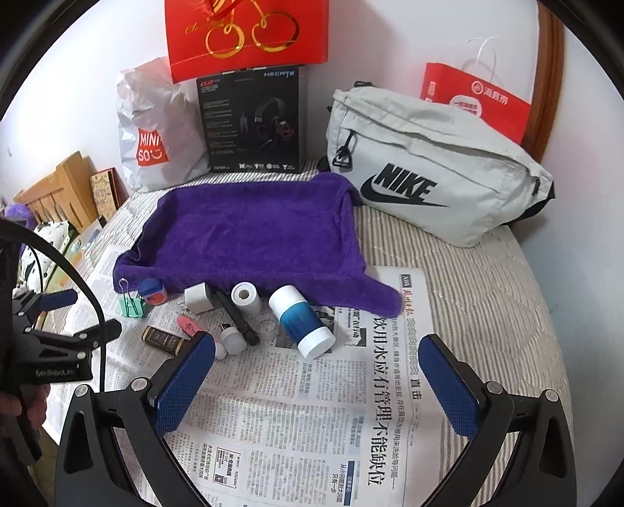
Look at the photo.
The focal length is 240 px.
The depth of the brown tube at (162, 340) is 22.5cm.
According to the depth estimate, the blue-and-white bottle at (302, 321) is 22.6cm from the camera.
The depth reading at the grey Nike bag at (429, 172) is 30.5cm.
